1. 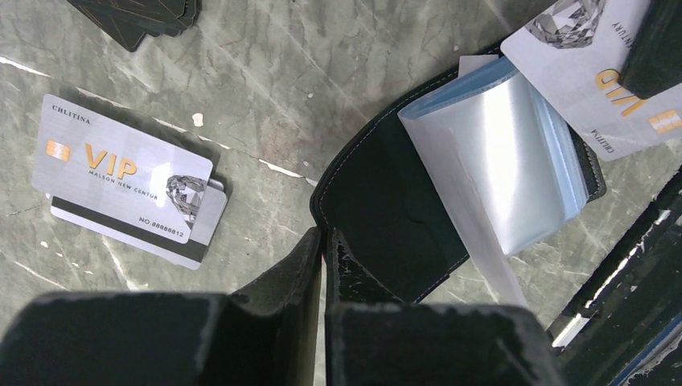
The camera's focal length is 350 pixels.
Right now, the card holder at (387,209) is 51 mm from the gripper tips.
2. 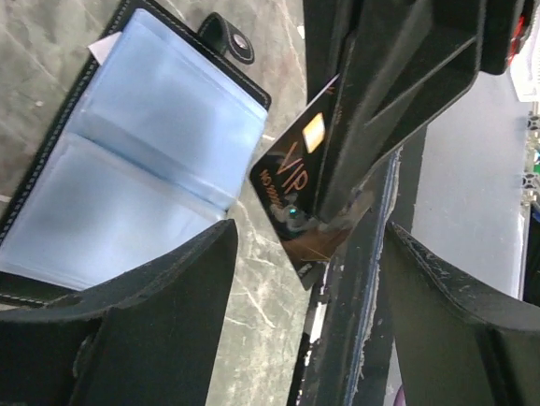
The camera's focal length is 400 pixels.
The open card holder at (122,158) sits 107 mm from the gripper's fingertips.
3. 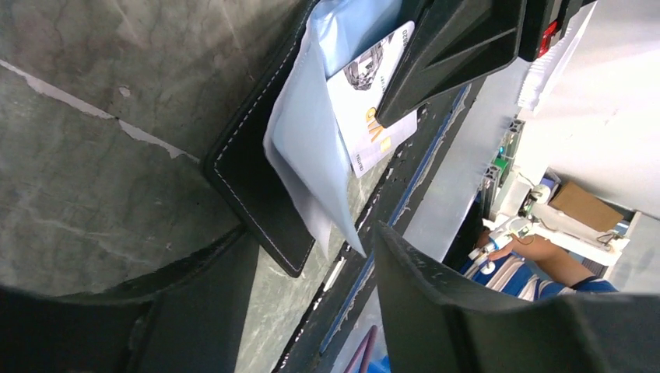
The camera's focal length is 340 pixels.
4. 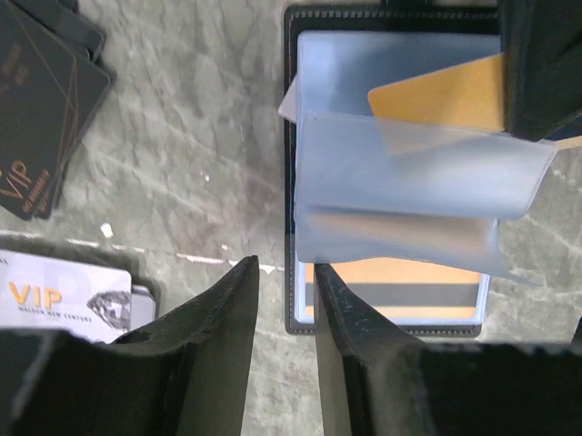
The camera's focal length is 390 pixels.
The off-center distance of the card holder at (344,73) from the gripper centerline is 23 mm to the right.
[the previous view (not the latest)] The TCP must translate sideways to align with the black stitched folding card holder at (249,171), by 24 mm to the left.
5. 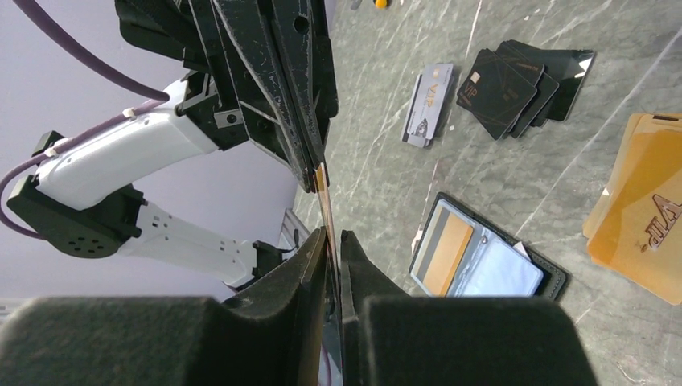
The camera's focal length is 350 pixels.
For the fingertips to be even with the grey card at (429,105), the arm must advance 261 mm.
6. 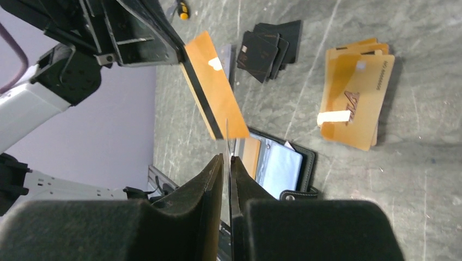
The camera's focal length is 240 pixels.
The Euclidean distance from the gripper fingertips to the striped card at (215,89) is 64 mm.
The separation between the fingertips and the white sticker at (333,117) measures 145 mm.
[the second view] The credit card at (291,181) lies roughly 32 mm from the fingertips.
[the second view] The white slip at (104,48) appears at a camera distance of 193 mm.
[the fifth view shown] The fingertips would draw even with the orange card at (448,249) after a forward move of 98 mm.
